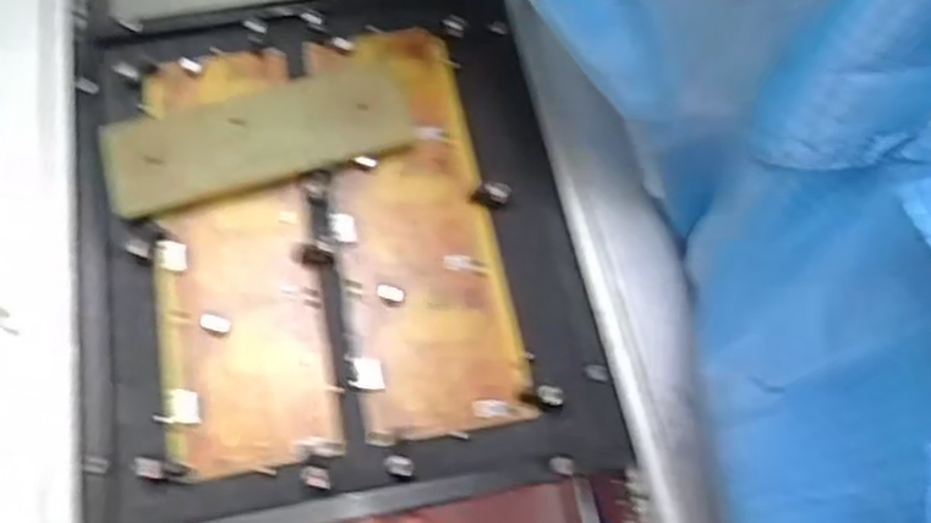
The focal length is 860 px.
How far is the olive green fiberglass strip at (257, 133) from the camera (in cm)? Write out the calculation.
Edges: (103, 175), (407, 101)
True span ≈ 16.2 cm
Span in pixels = √((407 − 103)² + (175 − 101)²) = 313 px
Distance from the camera = focal length × true span / span in pixels = 860 × 16.2 / 313 = 44.5 cm
